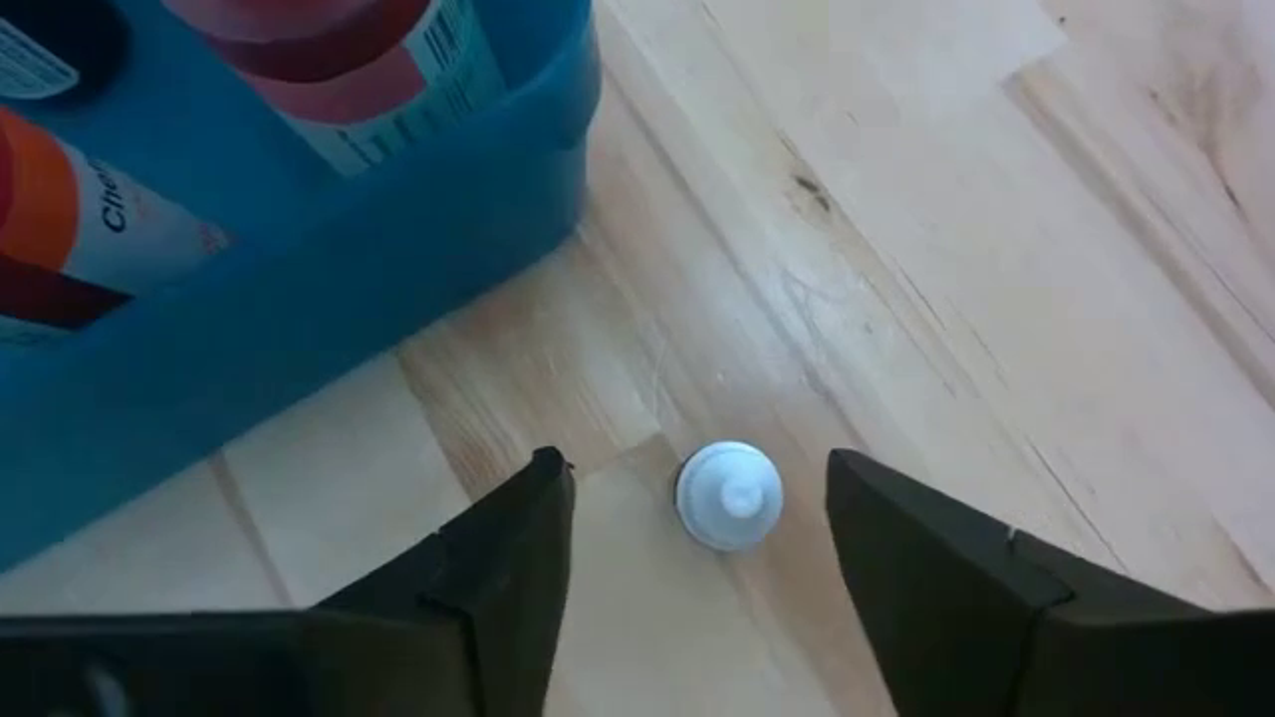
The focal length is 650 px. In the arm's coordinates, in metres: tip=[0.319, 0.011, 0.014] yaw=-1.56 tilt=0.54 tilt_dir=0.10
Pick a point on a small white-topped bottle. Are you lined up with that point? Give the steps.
Small white-topped bottle: pixel (728, 496)
Where the gripper would land: (702, 474)
Offset right in the image ≈ 0.004 m
Offset up in the image ≈ -0.003 m
Image right, in the arm's axes = (cos(yaw), sin(yaw)) = (cos(-1.56), sin(-1.56)) = (0.011, -1.000)
Image up, in the arm's axes = (-sin(yaw), cos(yaw)) = (1.000, 0.011)
Move = offset right * image right + offset up * image up = 0.004 * (0.011, -1.000) + (-0.003) * (1.000, 0.011) = (-0.003, -0.004) m
New position = tip + move = (0.319, 0.011) + (-0.003, -0.004) = (0.316, 0.007) m
Length of the move = sqrt((-0.003)^2 + (-0.004)^2) = 0.005 m
Lined up (within 0.02 m)? 0.005 < 0.02, so yes
